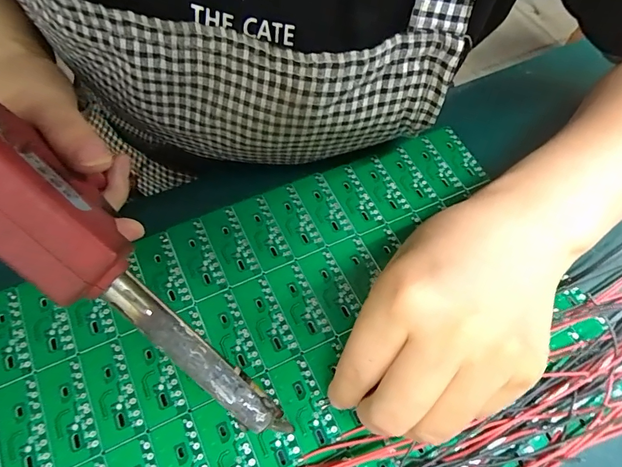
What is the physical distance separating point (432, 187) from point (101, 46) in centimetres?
20.1

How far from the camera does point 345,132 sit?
0.216m

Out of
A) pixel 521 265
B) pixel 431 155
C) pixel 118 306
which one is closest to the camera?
pixel 118 306

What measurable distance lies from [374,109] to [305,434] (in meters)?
0.163

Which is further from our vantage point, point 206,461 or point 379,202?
point 379,202

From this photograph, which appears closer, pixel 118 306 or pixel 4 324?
pixel 118 306

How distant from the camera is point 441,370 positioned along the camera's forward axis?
0.455 feet

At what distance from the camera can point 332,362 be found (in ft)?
0.672

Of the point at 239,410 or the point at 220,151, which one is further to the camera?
the point at 220,151

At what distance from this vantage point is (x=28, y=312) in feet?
0.645

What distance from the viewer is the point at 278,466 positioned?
0.180 metres

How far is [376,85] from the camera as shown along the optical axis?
7.79 inches

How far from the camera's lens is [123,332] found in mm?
198

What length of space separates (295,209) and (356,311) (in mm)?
71

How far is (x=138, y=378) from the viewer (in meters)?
0.189

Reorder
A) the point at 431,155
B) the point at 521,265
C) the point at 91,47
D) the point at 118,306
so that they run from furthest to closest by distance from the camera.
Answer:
the point at 431,155, the point at 91,47, the point at 521,265, the point at 118,306

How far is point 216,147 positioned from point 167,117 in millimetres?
32

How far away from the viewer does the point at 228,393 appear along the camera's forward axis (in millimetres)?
151

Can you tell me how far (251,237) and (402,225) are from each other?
0.299 ft

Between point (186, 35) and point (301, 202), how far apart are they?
108 mm

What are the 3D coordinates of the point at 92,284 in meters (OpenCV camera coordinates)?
(-0.074, 0.018, 0.132)

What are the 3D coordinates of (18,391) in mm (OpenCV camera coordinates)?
(-138, 74, 180)

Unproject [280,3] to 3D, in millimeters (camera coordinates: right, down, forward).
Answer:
(-14, -108, 190)
